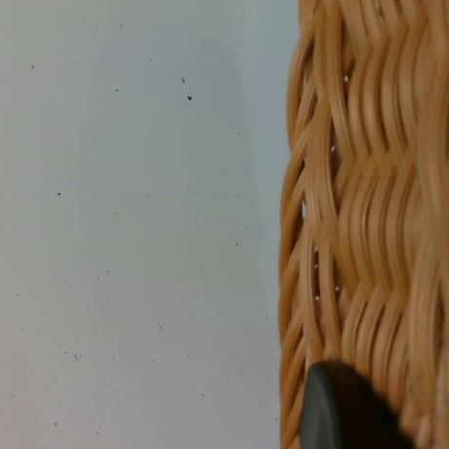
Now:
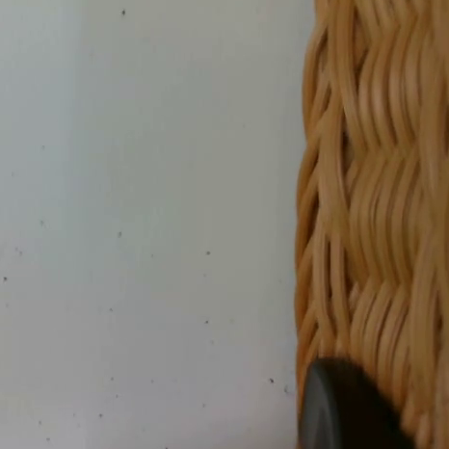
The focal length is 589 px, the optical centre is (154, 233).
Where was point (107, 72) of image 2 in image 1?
out of view
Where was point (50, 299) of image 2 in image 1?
out of view
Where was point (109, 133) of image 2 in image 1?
out of view
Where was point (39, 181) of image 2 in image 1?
out of view
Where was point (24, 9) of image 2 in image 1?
out of view
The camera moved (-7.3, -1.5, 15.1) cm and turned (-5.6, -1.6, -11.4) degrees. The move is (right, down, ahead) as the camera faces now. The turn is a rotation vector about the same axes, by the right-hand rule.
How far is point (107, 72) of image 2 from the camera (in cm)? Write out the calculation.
In image 1: out of view, so can't triangulate
Estimated depth ≈ 13.1 cm
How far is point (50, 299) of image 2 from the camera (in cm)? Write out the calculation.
In image 1: out of view, so can't triangulate
Estimated depth ≈ 13.1 cm
